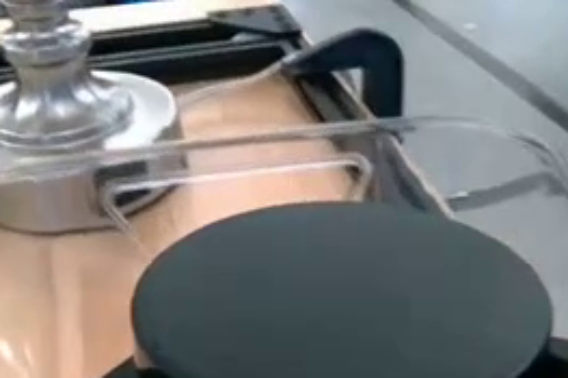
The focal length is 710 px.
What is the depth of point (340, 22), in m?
2.96
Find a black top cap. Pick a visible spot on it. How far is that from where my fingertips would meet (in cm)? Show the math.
Where the fingertips would meet: pixel (336, 356), depth ~ 10.9 cm
Black top cap: pixel (342, 320), depth ~ 8.1 cm
Forward = object depth - fingertip depth = 8.1 - 10.9 = -2.8 cm
Right of the fingertips ~ -0.2 cm
Down from the fingertips ~ -0.9 cm
Total distance = sqrt(forward**2 + right**2 + down**2) = sqrt((-2.8)**2 + (-0.2)**2 + (-0.9)**2) = 2.9 cm
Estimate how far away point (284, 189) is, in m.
0.38
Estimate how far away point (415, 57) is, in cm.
268.7
